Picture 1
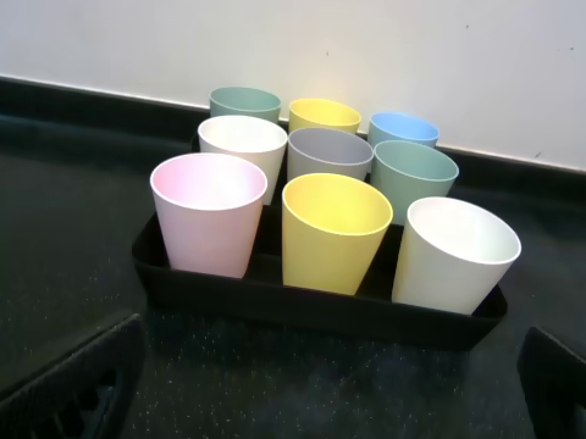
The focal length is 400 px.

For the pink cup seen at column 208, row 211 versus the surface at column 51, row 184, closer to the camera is the pink cup seen at column 208, row 211.
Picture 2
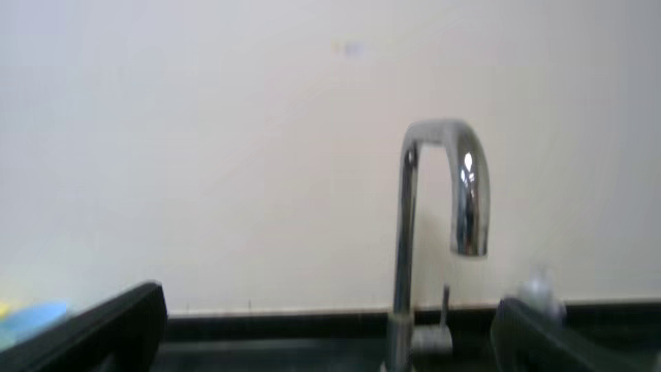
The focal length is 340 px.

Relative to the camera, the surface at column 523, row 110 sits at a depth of 40.5 cm.
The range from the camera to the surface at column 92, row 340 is 6.8 cm.
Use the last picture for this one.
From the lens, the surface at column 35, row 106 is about 37.3 cm away.
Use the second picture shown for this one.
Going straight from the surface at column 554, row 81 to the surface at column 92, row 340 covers 48.7 cm.
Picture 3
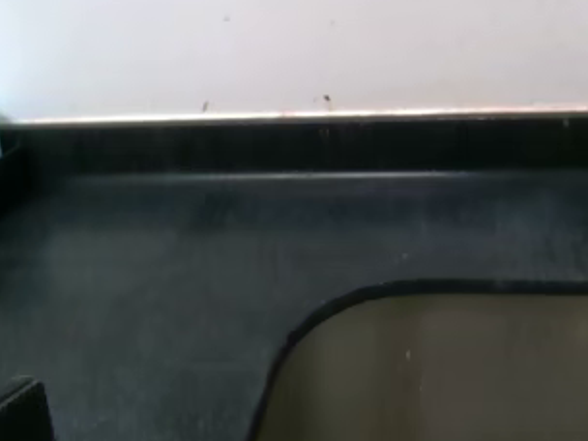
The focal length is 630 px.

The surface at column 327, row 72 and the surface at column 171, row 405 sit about 31.8 cm from each other.
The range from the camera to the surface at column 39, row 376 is 34.4 cm.
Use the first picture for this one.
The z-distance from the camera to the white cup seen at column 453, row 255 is 24.2 cm.
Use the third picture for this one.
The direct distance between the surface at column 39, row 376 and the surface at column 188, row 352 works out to 7.8 cm.
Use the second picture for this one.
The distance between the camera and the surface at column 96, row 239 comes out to 40.7 cm.
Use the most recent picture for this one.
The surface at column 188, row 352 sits 33.9 cm from the camera.
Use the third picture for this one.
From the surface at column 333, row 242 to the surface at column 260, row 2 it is 23.3 cm.
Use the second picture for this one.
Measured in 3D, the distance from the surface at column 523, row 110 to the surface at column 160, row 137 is 43.2 cm.
